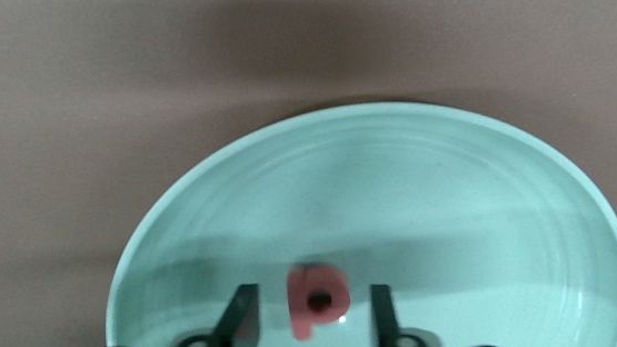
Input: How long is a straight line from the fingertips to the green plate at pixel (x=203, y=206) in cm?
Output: 6 cm.
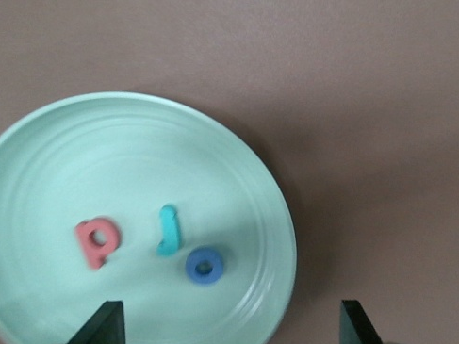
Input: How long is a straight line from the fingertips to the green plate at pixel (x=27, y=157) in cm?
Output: 15 cm.
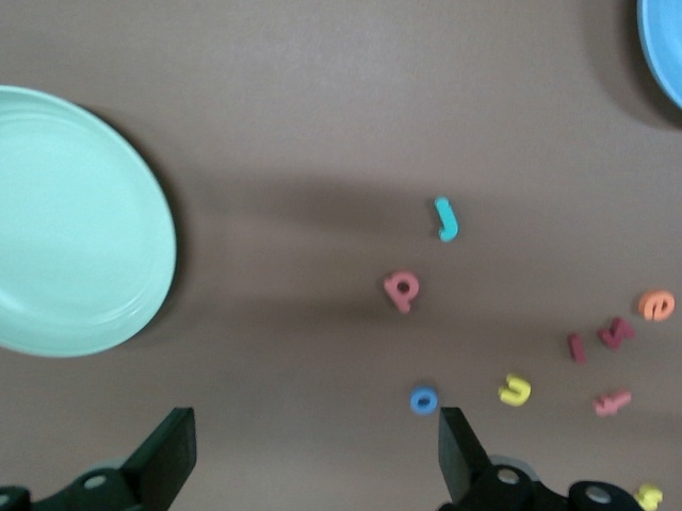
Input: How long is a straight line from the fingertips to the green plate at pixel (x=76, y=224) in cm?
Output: 26 cm.
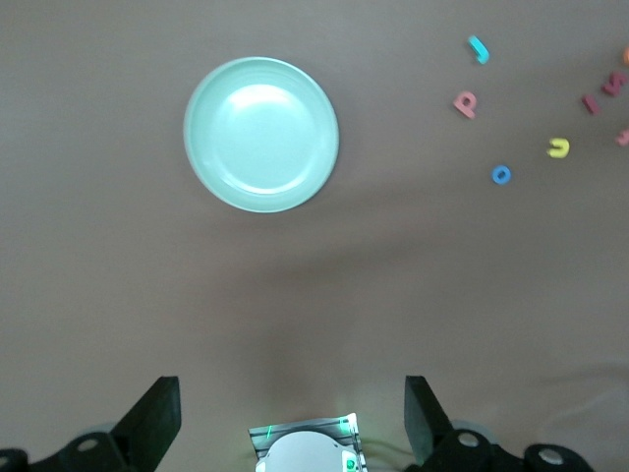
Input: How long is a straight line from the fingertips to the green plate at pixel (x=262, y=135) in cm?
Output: 41 cm.
